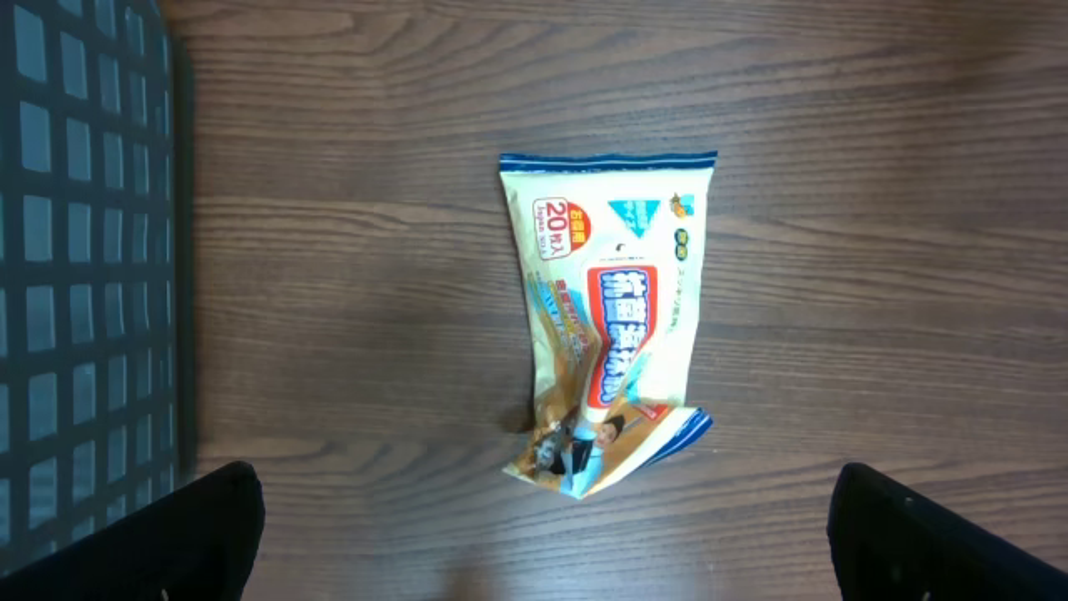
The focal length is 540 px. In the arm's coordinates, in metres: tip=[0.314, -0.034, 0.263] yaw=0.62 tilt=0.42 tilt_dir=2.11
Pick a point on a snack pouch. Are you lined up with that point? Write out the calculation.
Snack pouch: at (606, 209)
Where the gripper would land: (519, 337)
Gap right in the picture ≈ 0.052 m
Gap up in the picture ≈ 0.082 m
Picture right, in the arm's axes = (cos(yaw), sin(yaw)) = (cos(0.62), sin(0.62)) = (0.814, 0.581)
Picture up, in the arm's axes = (-sin(yaw), cos(yaw)) = (-0.581, 0.814)
Move = gap right × picture right + gap up × picture up = 0.052 × (0.814, 0.581) + 0.082 × (-0.581, 0.814) = (-0.005, 0.097) m
Target = tip + move = (0.314, -0.034) + (-0.005, 0.097) = (0.309, 0.063) m
Length of the move = √((-0.005)² + 0.097²) = 0.097 m
Lined up (within 0.02 m)? 0.097 ≥ 0.02, so no
